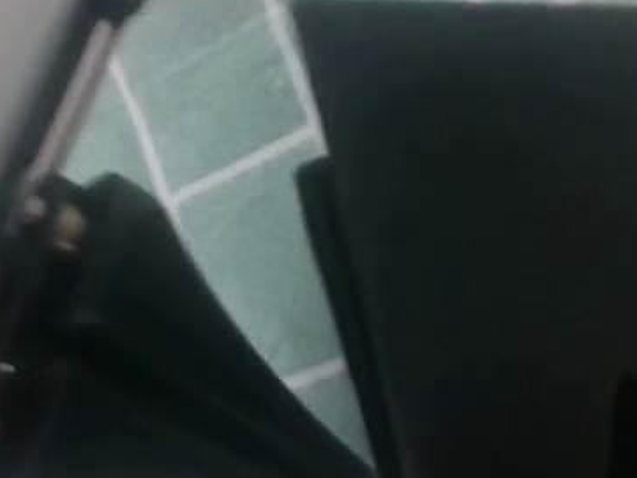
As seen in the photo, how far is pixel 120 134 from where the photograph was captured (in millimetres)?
252

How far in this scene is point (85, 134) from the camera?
25.4cm

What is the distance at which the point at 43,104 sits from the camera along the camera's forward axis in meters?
0.171

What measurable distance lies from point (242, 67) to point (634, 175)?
0.101m

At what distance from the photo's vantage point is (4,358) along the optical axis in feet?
0.514

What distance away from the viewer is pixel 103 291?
160 mm

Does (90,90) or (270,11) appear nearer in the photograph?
(90,90)

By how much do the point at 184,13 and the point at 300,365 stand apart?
8.6 cm

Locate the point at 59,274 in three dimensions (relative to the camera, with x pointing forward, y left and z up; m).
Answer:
(0.162, 0.040, -0.005)

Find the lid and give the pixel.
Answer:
(523,274)

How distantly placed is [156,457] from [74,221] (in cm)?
3.9

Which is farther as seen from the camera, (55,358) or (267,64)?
(267,64)

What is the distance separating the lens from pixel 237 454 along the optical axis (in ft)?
0.592

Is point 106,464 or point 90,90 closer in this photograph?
point 106,464

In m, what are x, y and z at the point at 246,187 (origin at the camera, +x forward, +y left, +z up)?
(0.239, 0.016, 0.011)

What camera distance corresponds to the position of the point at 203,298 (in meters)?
0.178

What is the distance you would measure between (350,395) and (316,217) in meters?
0.053

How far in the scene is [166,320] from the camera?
0.170m
